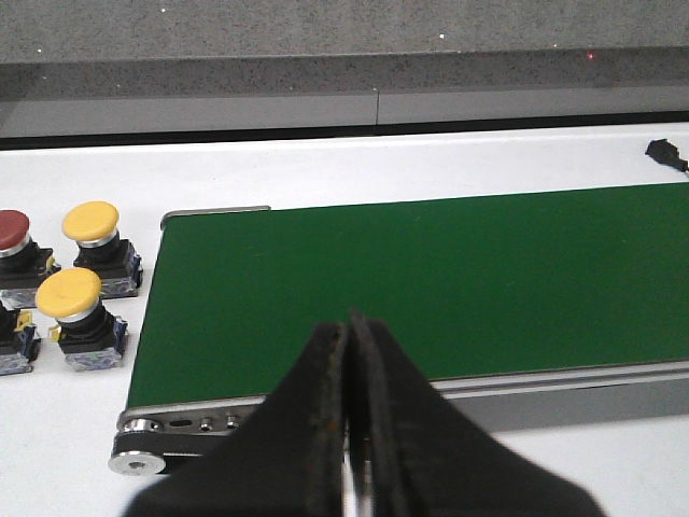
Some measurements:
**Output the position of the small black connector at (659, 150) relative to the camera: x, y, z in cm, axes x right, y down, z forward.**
31.8, -8.6, 54.0

